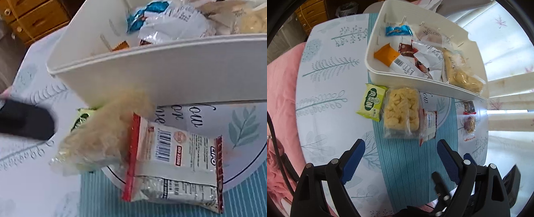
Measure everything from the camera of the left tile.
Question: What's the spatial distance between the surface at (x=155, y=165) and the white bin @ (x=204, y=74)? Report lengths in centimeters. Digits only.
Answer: 8.9

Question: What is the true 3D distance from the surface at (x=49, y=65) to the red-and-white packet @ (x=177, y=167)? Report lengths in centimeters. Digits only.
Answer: 16.5

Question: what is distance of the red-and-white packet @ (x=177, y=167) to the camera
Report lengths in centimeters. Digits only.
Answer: 18.3

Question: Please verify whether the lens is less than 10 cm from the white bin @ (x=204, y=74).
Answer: No.

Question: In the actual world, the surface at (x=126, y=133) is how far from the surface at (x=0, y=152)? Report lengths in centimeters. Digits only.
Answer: 26.3

